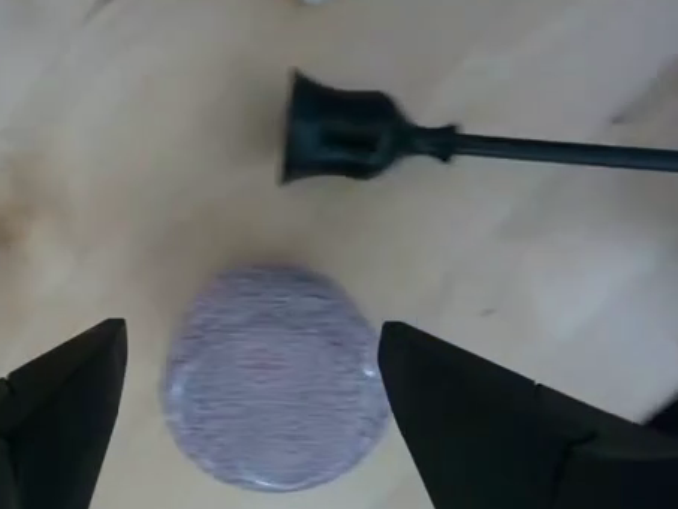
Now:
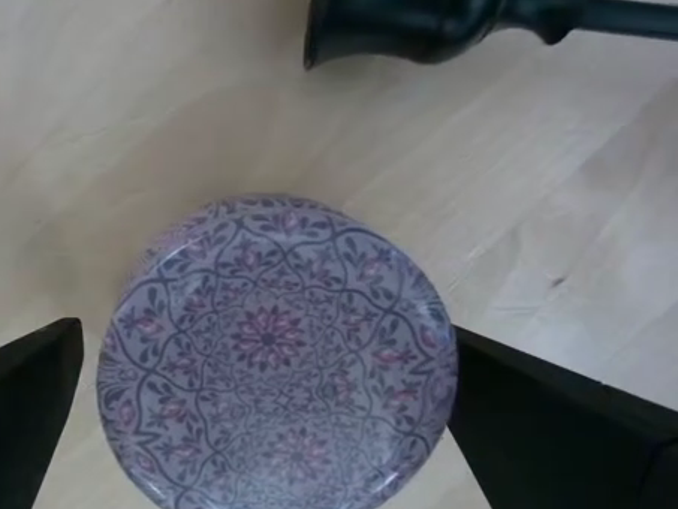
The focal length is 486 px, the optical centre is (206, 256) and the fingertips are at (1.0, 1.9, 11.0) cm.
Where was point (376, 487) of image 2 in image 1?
[350, 455]
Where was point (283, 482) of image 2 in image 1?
[286, 454]
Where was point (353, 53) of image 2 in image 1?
[313, 175]
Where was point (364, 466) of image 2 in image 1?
[340, 440]
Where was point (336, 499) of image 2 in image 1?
[322, 463]
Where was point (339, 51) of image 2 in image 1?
[303, 175]
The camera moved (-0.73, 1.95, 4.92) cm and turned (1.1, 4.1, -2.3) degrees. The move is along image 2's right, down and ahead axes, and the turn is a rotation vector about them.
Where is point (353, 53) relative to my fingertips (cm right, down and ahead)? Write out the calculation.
In image 1: (313, 175)
Lens distortion: small
Corrected for the turn = (313, 175) rotated by (-1.1, -4.1, 2.3) degrees = (280, 189)
Shift in y = 189 - 53 = 136 px
Pixels from centre = 189 - 256 = -67 px
Depth = (focal length · move down - pixels from centre · move ahead) / shift = (486 · 1.95 - (-67) · 4.92) / 136 = (947.7 - (-329.64)) / 136 = 1277.34 / 136 = 9.4 cm
Right of the camera = (x - centre x) · depth / focal length = (353 - 206) · 9.4 / 486 = 2.8 cm
Down from the camera = (y - centre y) · depth / focal length = (53 - 256) · 9.4 / 486 = -3.9 cm
Offset = (right, down, depth) - fingertips = (2.8, -3.9, 9.4) - (1.0, 1.9, 11.0) = (1.8, -5.8, -1.6) cm
Between the fingers? no
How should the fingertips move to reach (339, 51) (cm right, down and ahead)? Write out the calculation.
In image 1: (303, 175)
Lens distortion: small
Corrected for the turn = (303, 175) rotated by (-1.1, -4.1, 2.3) degrees = (270, 189)
Shift in y = 189 - 51 = 138 px
Pixels from centre = 189 - 256 = -67 px
Depth = (focal length · move down - pixels from centre · move ahead) / shift = (486 · 1.95 - (-67) · 4.92) / 138 = (947.7 - (-329.64)) / 138 = 1277.34 / 138 = 9.3 cm
Right of the camera = (x - centre x) · depth / focal length = (339 - 206) · 9.3 / 486 = 2.5 cm
Down from the camera = (y - centre y) · depth / focal length = (51 - 256) · 9.3 / 486 = -3.9 cm
Offset = (right, down, depth) - fingertips = (2.5, -3.9, 9.3) - (1.0, 1.9, 11.0) = (1.5, -5.8, -1.7) cm
Between the fingers? no
